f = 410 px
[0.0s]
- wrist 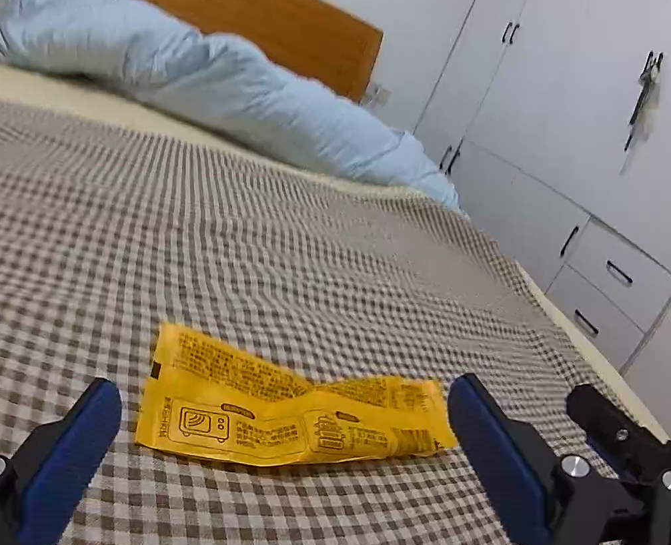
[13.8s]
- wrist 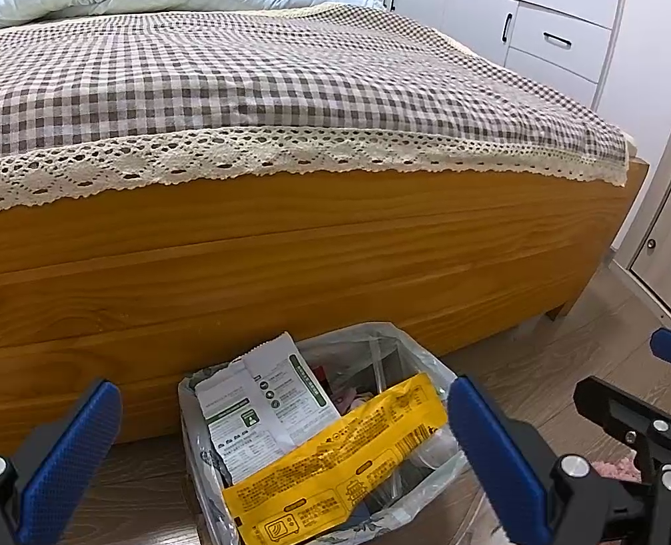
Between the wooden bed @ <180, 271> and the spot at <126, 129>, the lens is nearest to the spot at <126, 129>.
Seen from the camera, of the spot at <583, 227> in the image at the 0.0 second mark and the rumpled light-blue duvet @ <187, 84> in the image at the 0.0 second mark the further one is the spot at <583, 227> in the image at the 0.0 second mark.
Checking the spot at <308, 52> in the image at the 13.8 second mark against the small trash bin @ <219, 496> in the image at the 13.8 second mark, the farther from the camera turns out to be the spot at <308, 52> in the image at the 13.8 second mark.
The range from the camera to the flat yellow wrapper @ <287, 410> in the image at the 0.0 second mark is 9.2 in.
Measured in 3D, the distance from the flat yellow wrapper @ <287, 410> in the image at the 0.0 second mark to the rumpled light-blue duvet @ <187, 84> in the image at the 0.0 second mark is 32.6 in.
